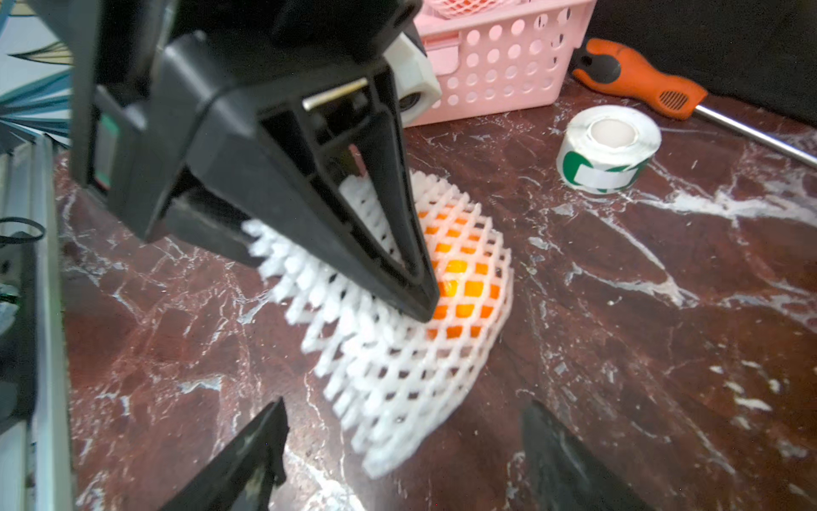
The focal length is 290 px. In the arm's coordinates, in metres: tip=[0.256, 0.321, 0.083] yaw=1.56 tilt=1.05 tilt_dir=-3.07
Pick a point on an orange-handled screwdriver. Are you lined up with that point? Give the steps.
Orange-handled screwdriver: pixel (611, 68)
Going straight down, the gripper lands at: (403, 415)
Offset right in the image ≈ 0.161 m
Offset up in the image ≈ 0.229 m
Image right, in the arm's axes = (cos(yaw), sin(yaw)) = (cos(1.56), sin(1.56)) = (0.011, 1.000)
Image up, in the arm's axes = (-sin(yaw), cos(yaw)) = (-1.000, 0.011)
Move = offset right · image right + offset up · image up = 0.161 · (0.011, 1.000) + 0.229 · (-1.000, 0.011) = (-0.227, 0.164) m
Target = tip + move = (0.256, 0.321) + (-0.227, 0.164) = (0.029, 0.485) m
Length of the move = √((-0.227)² + 0.164²) = 0.280 m
Lined up (within 0.02 m)? 0.280 ≥ 0.02, so no
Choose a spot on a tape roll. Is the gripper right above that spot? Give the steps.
Tape roll: pixel (611, 142)
Going straight down, the gripper lands at: (403, 415)
Offset right in the image ≈ 0.135 m
Offset up in the image ≈ 0.153 m
Image right, in the arm's axes = (cos(yaw), sin(yaw)) = (cos(1.56), sin(1.56)) = (0.011, 1.000)
Image up, in the arm's axes = (-sin(yaw), cos(yaw)) = (-1.000, 0.011)
Move = offset right · image right + offset up · image up = 0.135 · (0.011, 1.000) + 0.153 · (-1.000, 0.011) = (-0.152, 0.137) m
Target = tip + move = (0.256, 0.321) + (-0.152, 0.137) = (0.104, 0.458) m
Length of the move = √((-0.152)² + 0.137²) = 0.205 m
Lined up (within 0.02 m)? 0.205 ≥ 0.02, so no
